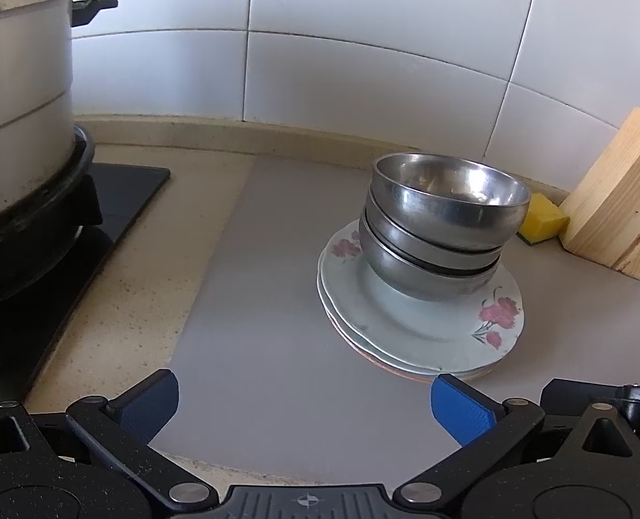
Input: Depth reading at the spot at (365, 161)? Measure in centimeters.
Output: 50.5
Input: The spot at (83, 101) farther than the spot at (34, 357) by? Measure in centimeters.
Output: 24.0
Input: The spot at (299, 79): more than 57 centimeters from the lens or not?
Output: No
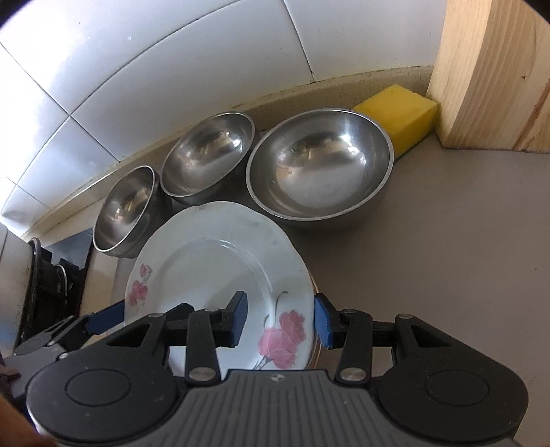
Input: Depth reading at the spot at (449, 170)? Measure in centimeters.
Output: 19.2
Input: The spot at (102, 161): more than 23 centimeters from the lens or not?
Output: Yes
